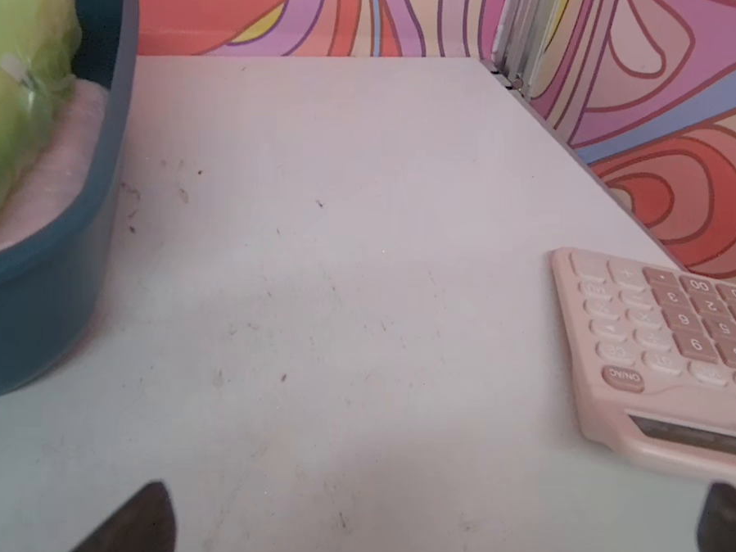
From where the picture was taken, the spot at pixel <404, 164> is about 0.36 meters away.
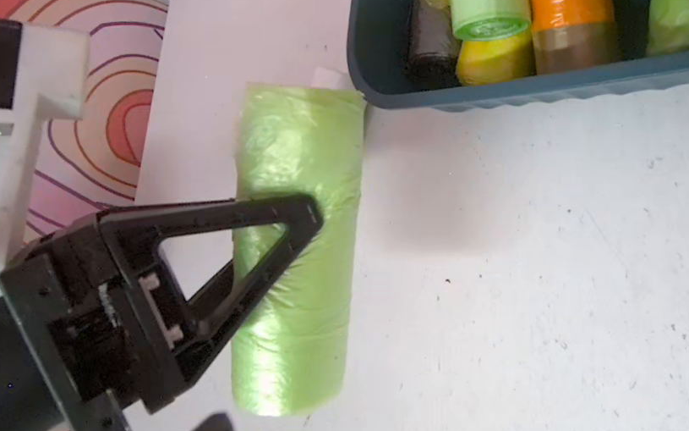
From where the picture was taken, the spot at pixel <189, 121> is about 0.70 meters away.
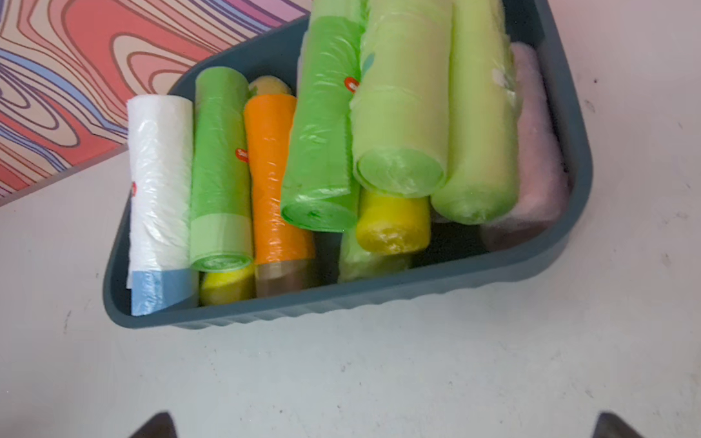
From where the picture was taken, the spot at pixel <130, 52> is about 0.51 meters away.
